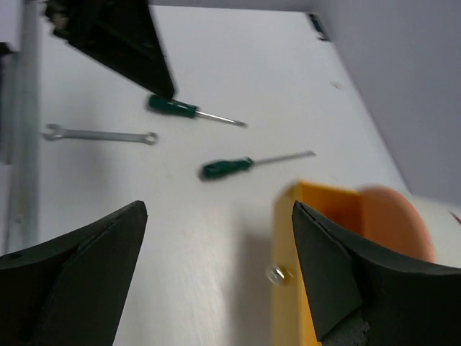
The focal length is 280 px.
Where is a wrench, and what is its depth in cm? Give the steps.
Pixel: (58, 132)
Opposite edges: (50, 132), (157, 136)
Span in the image = √((157 − 50)² + (136 − 132)²) = 107 px
Real span ≈ 17.8 cm
Depth = focal length × real span / span in the image = 280 × 17.8 / 107 = 46.6 cm
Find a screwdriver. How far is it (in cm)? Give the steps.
Pixel: (170, 107)
Opposite edges: (148, 101), (246, 126)
Span in the image = √((246 − 148)² + (126 − 101)²) = 101 px
Real span ≈ 19.6 cm
Depth = focal length × real span / span in the image = 280 × 19.6 / 101 = 54.3 cm
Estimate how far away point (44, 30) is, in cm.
56.5
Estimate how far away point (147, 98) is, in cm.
55.3
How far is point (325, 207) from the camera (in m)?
0.40
